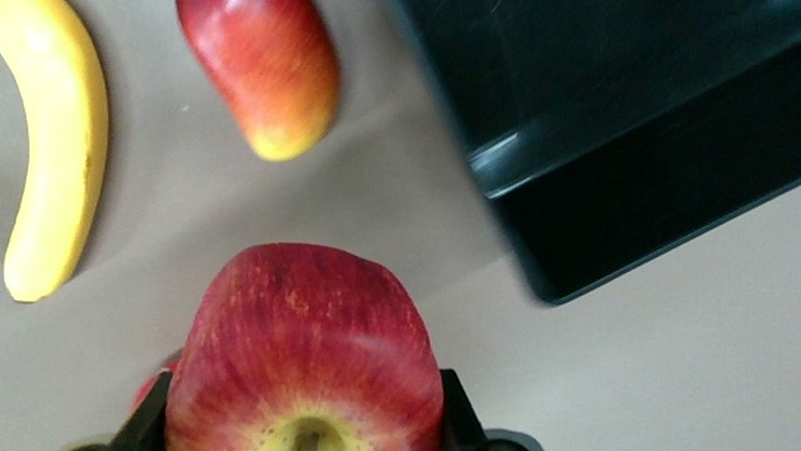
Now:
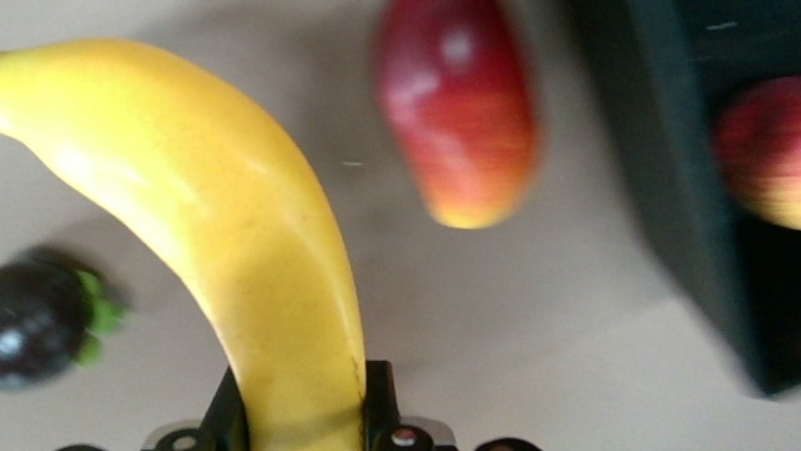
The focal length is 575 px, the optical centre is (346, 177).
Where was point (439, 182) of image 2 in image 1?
[242, 106]
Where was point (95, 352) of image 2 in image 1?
out of view
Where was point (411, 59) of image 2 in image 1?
out of view
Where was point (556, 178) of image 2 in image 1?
[385, 123]
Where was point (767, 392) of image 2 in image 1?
[557, 301]
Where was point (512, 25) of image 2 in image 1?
out of view
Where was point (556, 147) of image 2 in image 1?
[380, 92]
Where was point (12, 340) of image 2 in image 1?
out of view
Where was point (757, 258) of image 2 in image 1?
[576, 195]
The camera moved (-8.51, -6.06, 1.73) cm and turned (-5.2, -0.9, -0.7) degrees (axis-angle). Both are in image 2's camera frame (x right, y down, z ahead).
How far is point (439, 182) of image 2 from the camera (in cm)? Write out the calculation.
Match in image 1: (242, 106)
Lens distortion: small
With the camera's turn undone = (242, 106) rotated by (5.2, 0.9, 0.7) degrees = (251, 51)
Disparity in x = 251 - 439 = -188 px
Pixels from centre = 251 - 346 = -95 px
Depth = (focal length * move right - pixels from centre * move ahead) / disparity = (575 * (-8.51) - (-95) * 1.73) / (-188) = (-4893.25 - (-164.35)) / (-188) = -4728.9 / (-188) = 25.2 cm
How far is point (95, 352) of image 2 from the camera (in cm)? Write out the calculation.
Match in image 1: out of view, so can't triangulate
Estimated depth ≈ 30.0 cm
